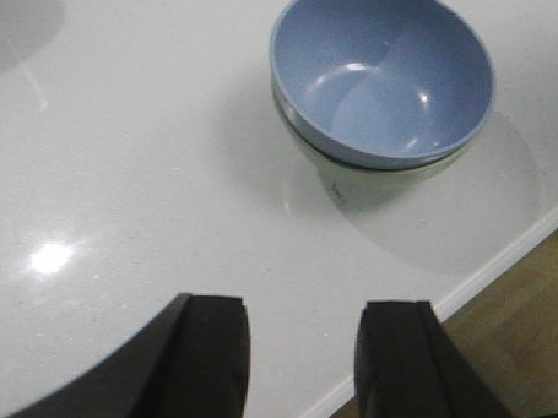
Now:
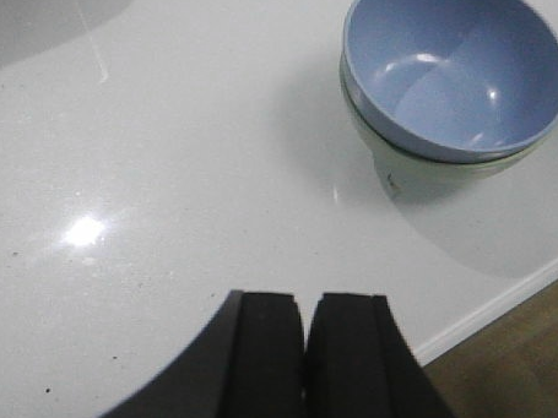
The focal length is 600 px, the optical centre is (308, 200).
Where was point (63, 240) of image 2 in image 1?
[11, 282]
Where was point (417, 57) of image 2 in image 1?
[347, 67]
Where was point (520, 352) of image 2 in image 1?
[494, 337]
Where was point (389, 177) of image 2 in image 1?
[334, 186]
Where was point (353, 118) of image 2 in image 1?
[291, 134]
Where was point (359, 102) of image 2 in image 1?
[294, 120]
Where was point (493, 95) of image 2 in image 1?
[424, 98]
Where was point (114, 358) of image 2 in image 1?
hidden
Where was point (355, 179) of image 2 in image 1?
[300, 191]
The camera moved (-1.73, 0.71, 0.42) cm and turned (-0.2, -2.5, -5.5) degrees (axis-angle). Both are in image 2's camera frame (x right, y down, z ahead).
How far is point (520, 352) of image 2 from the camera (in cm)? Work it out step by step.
In image 1: (494, 337)
Lens distortion: small
With the camera's turn undone = (494, 337) rotated by (0.2, 2.5, 5.5) degrees = (509, 355)
Disparity in x = 509 − 520 = -11 px
Pixels from centre = 509 − 308 = 201 px
Depth = (focal length × move right − pixels from centre × move ahead) ÷ disparity = (600 × (-1.73) − 201 × 0.42) ÷ (-11) = (-1038 − 84.42) ÷ (-11) = -1122.42 ÷ (-11) = 102.0 cm
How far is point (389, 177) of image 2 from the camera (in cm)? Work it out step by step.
In image 1: (334, 186)
Lens distortion: small
With the camera's turn undone = (334, 186) rotated by (0.2, 2.5, 5.5) degrees = (362, 188)
Disparity in x = 362 − 389 = -27 px
Pixels from centre = 362 − 308 = 54 px
Depth = (focal length × move right − pixels from centre × move ahead) ÷ disparity = (600 × (-1.73) − 54 × 0.42) ÷ (-27) = (-1038 − 22.68) ÷ (-27) = -1060.68 ÷ (-27) = 39.3 cm
